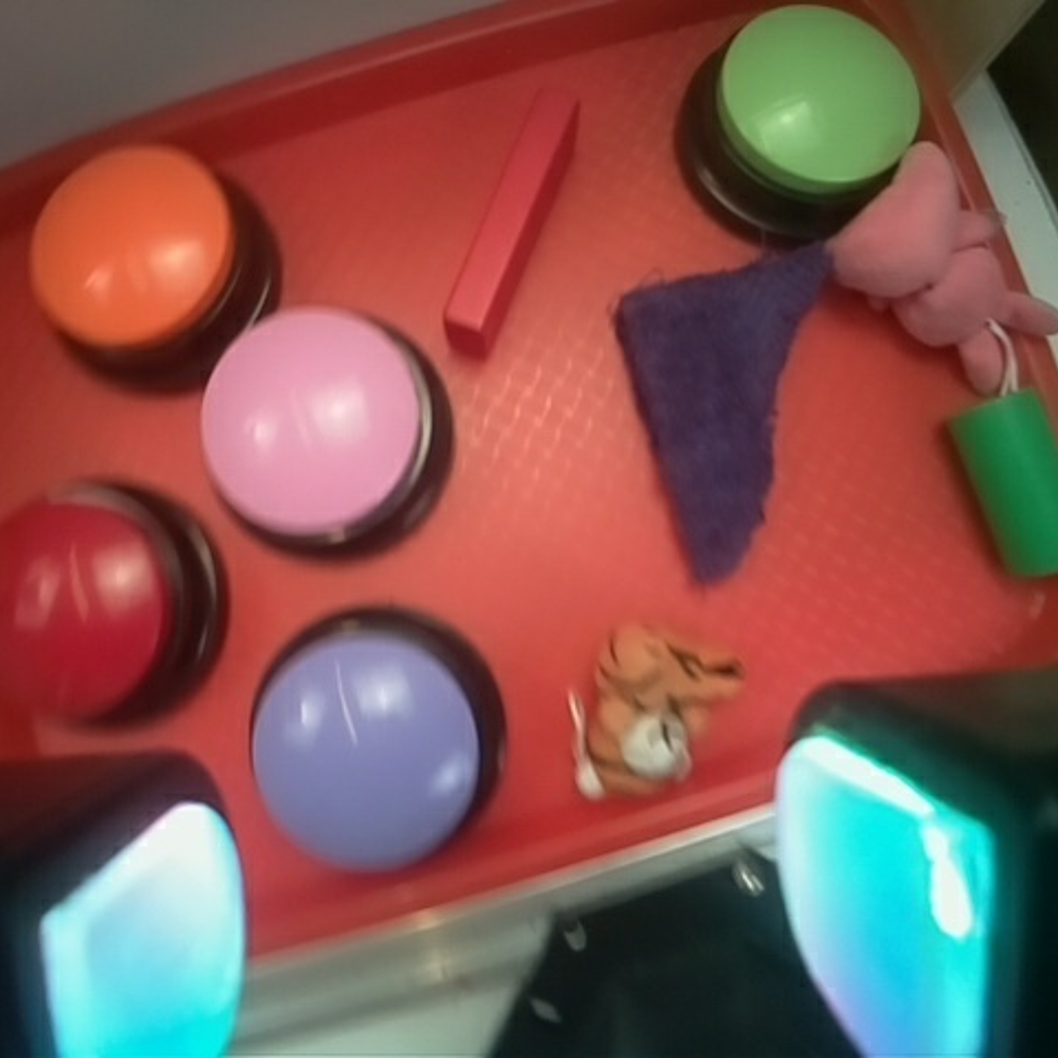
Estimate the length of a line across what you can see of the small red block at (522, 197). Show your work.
Actual span: about 9.4 cm
Edge pixels: (458, 349), (565, 98)
Span in pixels = sqrt((565 - 458)^2 + (349 - 98)^2) = 273 px
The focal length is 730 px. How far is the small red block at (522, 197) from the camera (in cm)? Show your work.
Distance from the camera = focal length * actual span / span in pixels = 730 * 9.4 / 273 = 25.1 cm
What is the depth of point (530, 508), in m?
0.261
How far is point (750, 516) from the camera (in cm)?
25.3
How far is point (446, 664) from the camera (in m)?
0.232
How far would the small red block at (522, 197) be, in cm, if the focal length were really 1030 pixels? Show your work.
Distance from the camera = focal length * actual span / span in pixels = 1030 * 9.4 / 273 = 35.5 cm
